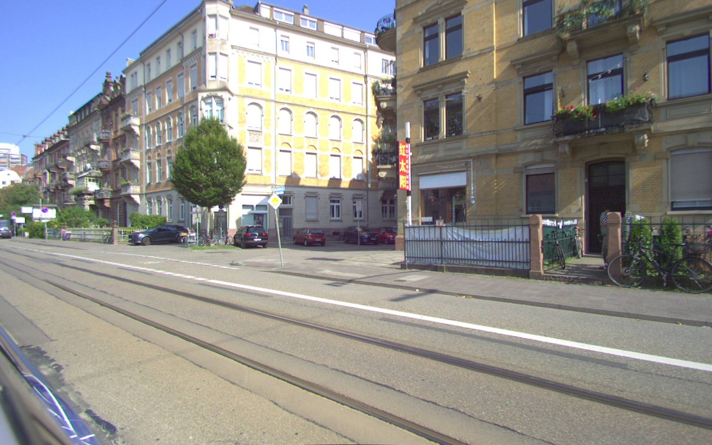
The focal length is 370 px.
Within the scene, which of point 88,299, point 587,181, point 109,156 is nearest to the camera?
point 88,299

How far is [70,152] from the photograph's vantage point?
6051cm

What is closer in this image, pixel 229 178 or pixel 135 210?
pixel 229 178

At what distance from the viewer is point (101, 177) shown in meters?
50.3

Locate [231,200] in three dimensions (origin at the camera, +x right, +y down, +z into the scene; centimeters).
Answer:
(-893, -153, 2771)

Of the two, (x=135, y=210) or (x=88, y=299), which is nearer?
(x=88, y=299)

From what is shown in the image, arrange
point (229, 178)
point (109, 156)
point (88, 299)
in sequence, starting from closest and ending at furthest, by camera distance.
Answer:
point (88, 299) < point (229, 178) < point (109, 156)

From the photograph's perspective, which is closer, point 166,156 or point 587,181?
point 587,181

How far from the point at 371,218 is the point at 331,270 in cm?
2636

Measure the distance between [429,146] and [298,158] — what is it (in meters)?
19.3

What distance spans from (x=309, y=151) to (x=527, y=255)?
92.9 ft

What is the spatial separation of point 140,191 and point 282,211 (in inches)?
741

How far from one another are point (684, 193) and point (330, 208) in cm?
2819

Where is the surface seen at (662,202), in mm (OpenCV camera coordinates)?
(10546, -619, 12495)

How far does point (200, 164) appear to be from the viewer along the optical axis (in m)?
24.6

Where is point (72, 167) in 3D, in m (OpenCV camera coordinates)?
(-45.26, -8.55, 60.20)

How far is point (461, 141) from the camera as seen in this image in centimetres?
1699

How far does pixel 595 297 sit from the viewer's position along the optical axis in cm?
731

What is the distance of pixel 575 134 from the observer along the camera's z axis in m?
13.5

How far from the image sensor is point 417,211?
60.4 feet

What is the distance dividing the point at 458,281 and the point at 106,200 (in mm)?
50639

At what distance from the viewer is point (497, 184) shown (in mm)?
16051

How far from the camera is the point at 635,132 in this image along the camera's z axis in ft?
40.0
